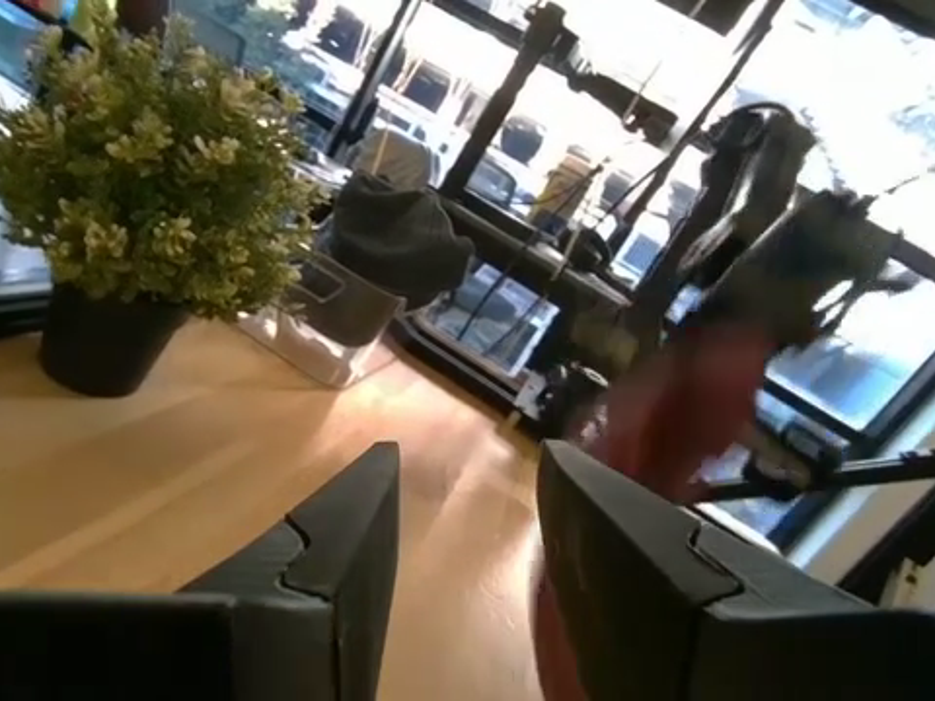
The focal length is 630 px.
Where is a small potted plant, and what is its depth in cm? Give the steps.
Pixel: (141, 164)
Endpoints: (89, 44), (206, 318)
Size in pixels = √((206 − 89)² + (318 − 44)²) = 298 px
Real size ≈ 14.9 cm
Depth = focal length × real size ÷ size in pixels = 630 × 14.9 ÷ 298 = 31.5 cm
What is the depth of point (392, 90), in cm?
321.4
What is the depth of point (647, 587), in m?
0.07
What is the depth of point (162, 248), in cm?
29.9
